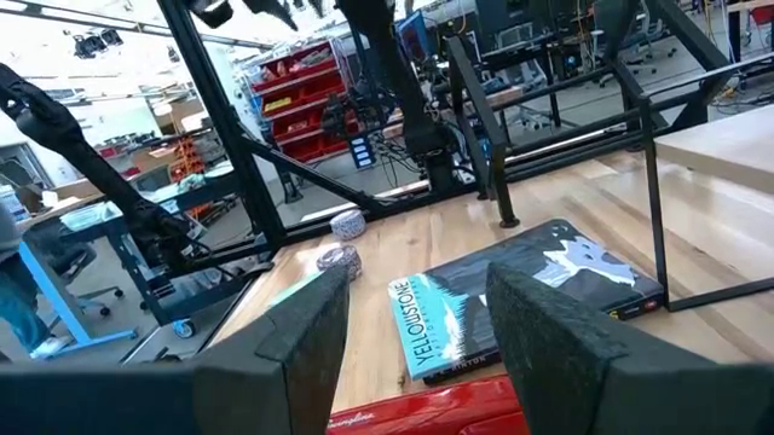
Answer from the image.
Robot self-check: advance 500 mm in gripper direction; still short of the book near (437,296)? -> no
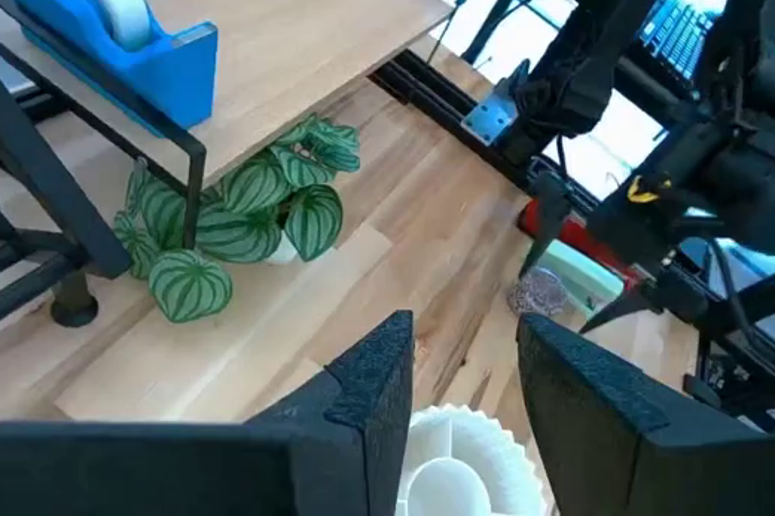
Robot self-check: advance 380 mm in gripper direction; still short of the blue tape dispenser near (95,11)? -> no
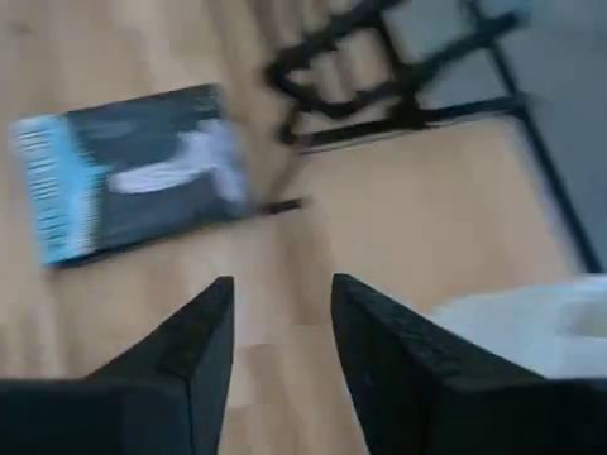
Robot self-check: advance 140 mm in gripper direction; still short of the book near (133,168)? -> yes
